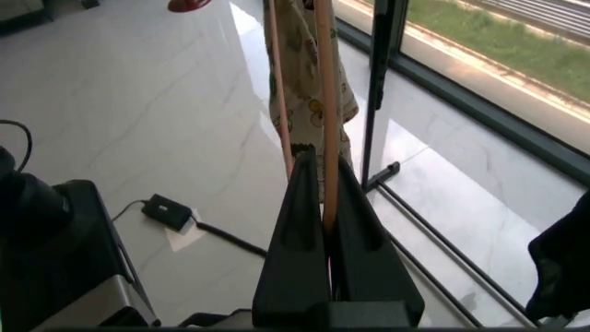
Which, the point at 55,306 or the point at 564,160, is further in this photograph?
the point at 564,160

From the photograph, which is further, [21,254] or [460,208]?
[460,208]

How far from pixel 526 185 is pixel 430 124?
34.5cm

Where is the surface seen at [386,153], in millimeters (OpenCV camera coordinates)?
(325, -42, 1033)

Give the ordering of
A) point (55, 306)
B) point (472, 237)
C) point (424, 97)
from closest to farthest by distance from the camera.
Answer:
point (55, 306)
point (472, 237)
point (424, 97)

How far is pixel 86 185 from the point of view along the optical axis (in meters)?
0.46

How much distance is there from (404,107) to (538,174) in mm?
472

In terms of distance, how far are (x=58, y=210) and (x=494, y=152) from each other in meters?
1.11

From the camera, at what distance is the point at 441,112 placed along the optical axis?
1.07 meters

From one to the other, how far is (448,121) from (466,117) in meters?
0.06

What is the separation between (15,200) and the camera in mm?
365

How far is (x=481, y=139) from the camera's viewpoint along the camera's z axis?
38.38 inches

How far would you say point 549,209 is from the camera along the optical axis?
2.632 ft

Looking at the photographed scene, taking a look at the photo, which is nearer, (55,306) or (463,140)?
(55,306)

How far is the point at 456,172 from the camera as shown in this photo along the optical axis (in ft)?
3.05

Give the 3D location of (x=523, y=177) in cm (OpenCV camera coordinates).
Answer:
(68.0, 3.5, 87.0)

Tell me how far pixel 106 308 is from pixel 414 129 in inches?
39.86

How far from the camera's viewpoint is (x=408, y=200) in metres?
0.92

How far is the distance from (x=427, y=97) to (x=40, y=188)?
1163mm

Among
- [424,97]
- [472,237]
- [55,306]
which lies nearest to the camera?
[55,306]

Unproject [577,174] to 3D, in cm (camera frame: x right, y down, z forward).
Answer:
(78.5, 2.5, 81.1)

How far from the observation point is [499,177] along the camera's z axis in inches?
34.92

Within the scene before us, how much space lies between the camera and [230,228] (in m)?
1.00
